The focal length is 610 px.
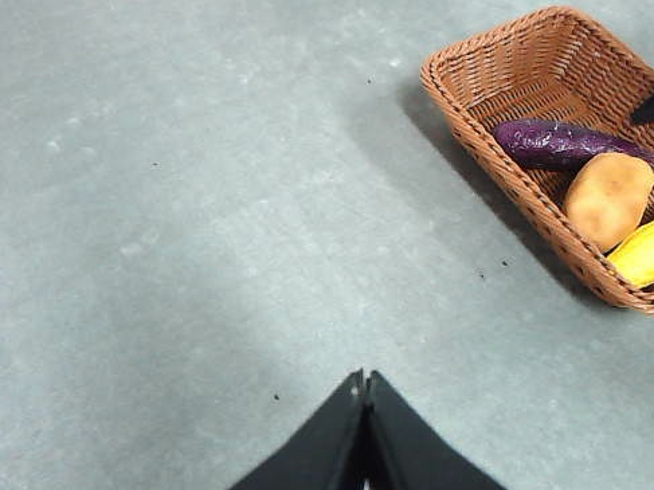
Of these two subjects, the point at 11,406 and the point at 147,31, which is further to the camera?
the point at 147,31

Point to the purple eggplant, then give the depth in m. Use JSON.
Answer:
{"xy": [563, 145], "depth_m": 0.513}

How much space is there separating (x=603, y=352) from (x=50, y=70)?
559 millimetres

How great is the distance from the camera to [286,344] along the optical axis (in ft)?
1.475

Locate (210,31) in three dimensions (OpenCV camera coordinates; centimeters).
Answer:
(-12.1, -22.3, 65.8)

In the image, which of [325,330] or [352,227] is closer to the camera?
[325,330]

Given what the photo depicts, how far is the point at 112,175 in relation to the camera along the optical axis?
1.764 ft

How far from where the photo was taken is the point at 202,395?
0.424m

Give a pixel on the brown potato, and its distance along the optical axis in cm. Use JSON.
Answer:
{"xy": [609, 199], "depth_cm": 46.5}

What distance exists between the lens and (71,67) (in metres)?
0.613

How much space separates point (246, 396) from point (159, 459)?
0.068 meters

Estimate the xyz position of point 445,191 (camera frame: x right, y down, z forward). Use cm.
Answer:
(10.5, -4.8, 53.9)

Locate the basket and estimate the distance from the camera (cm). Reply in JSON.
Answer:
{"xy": [545, 218], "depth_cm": 45.8}

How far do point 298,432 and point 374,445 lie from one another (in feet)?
0.044

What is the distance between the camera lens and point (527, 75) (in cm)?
62.0

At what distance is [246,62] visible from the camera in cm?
63.2

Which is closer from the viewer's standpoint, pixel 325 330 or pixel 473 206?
pixel 325 330

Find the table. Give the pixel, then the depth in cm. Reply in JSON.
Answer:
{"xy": [195, 214], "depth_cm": 51.6}

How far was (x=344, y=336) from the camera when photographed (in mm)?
455

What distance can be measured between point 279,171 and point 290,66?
14.3 cm

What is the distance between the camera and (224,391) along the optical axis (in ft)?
1.401
